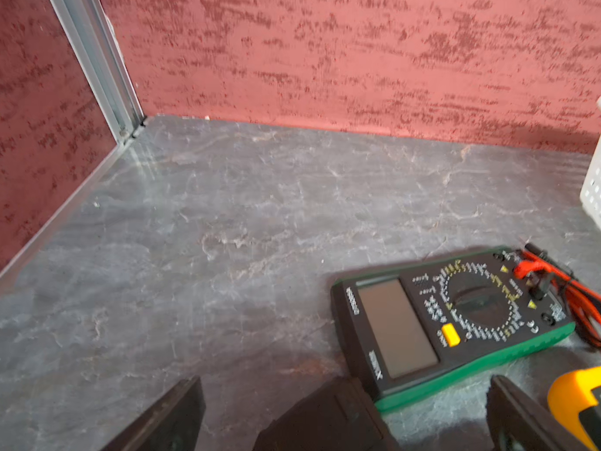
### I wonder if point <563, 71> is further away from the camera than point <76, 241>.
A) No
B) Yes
B

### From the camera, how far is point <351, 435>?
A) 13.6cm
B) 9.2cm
A

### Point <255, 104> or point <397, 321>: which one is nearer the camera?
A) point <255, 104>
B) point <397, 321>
B

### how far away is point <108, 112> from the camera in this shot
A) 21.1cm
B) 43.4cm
B

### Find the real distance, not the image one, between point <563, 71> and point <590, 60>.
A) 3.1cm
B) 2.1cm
A

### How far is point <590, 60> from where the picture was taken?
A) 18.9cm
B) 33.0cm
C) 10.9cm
B

